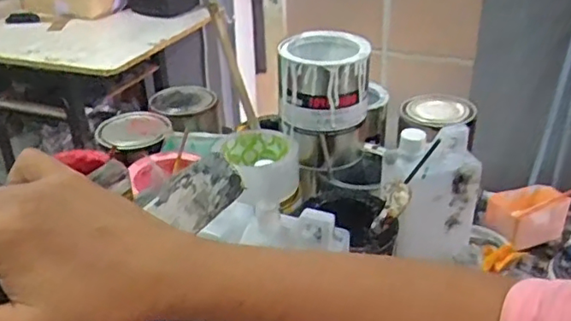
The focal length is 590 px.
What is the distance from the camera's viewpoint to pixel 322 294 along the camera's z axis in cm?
33.4

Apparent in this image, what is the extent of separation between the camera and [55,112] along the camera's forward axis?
1763 mm

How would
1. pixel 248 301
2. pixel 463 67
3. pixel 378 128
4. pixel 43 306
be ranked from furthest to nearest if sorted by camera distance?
pixel 463 67 → pixel 378 128 → pixel 248 301 → pixel 43 306

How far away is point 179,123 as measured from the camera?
906 millimetres

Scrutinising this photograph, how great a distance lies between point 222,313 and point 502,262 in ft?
1.76

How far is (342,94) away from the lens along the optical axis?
675mm

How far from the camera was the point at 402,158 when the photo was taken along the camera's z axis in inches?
25.01

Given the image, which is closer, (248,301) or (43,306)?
(43,306)

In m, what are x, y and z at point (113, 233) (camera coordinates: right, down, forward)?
(-0.093, 0.039, 0.318)

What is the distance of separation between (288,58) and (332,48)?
9.7 centimetres

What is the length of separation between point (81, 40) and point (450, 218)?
1.48 m

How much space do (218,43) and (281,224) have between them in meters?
1.82

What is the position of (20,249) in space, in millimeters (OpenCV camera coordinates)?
(-130, 44, 290)

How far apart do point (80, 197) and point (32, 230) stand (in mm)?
37

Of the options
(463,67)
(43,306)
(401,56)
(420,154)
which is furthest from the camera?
(463,67)

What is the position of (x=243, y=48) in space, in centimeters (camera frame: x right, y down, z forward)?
(-17.3, -46.0, 242.2)

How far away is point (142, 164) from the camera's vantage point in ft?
2.45

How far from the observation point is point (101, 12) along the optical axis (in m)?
2.00

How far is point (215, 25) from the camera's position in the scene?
2187 millimetres

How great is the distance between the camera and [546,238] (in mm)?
848

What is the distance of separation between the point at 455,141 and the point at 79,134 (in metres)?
1.43

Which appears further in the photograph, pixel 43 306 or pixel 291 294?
pixel 291 294

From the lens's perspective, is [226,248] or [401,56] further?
[401,56]
